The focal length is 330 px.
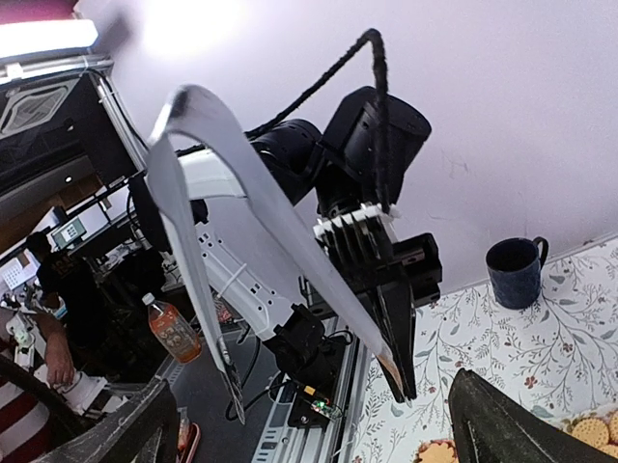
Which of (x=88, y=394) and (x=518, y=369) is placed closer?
(x=518, y=369)

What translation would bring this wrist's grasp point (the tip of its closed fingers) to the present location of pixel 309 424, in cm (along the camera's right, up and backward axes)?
(-0.2, -24.8, -35.1)

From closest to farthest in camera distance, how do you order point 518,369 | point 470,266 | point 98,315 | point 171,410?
point 171,410, point 518,369, point 470,266, point 98,315

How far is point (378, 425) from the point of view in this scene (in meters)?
0.401

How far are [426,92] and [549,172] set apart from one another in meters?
0.273

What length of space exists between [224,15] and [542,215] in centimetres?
69.5

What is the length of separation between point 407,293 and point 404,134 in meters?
0.107

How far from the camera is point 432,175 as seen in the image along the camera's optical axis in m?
0.544

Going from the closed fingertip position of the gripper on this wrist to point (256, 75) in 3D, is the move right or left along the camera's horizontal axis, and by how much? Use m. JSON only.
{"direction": "left", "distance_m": 0.097}

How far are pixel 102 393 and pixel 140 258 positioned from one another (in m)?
2.896

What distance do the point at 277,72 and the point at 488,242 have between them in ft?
1.628

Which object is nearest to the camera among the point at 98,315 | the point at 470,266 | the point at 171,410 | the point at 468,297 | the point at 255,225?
the point at 171,410

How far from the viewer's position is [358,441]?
1.281ft

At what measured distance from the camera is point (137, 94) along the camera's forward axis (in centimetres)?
59.9

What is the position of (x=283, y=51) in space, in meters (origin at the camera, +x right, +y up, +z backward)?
(-0.046, 0.304, -0.505)

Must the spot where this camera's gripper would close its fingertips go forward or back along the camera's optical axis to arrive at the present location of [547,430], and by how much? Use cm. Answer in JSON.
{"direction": "back", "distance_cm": 4.1}

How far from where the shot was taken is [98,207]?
3.536 meters

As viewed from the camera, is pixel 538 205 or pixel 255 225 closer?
pixel 538 205

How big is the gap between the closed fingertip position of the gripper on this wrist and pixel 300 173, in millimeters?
209

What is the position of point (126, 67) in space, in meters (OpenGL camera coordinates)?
(-0.395, 0.350, -0.574)

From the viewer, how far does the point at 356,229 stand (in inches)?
6.34

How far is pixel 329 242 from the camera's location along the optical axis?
0.541 ft

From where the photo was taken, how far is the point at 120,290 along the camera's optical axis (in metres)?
3.111

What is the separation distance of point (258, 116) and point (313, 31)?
18.3cm

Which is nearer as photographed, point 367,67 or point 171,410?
point 171,410

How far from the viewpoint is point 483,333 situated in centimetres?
45.0

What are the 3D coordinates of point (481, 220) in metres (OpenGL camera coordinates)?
(0.319, 0.017, -0.557)
